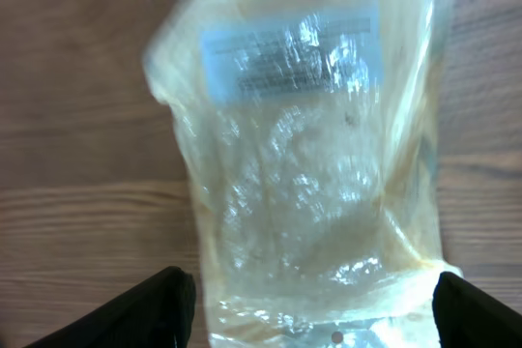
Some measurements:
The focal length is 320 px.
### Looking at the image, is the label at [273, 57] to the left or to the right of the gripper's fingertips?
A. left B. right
A.

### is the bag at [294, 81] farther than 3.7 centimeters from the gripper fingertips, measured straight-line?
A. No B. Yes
B.

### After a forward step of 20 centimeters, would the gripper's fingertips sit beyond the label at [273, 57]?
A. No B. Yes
B.

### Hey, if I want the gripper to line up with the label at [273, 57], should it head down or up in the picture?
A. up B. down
A.

